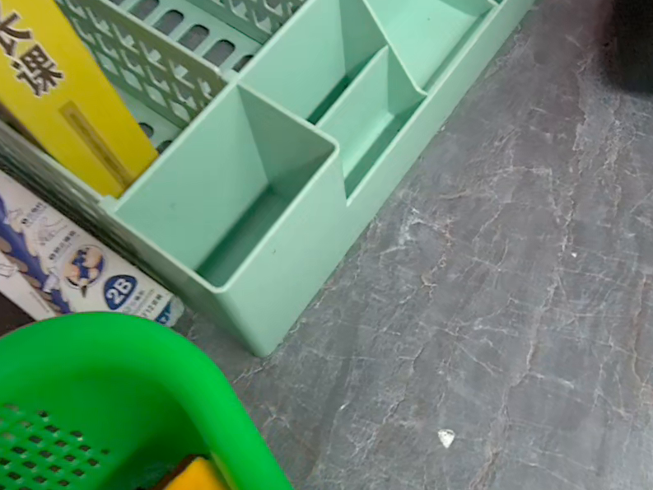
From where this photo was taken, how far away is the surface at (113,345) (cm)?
21.7 cm
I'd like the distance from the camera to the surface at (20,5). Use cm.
22.0 cm
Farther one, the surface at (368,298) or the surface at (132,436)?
the surface at (368,298)
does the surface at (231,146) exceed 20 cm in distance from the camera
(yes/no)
yes
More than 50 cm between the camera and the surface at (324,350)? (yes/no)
no
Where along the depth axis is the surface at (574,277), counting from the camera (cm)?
30.5 cm
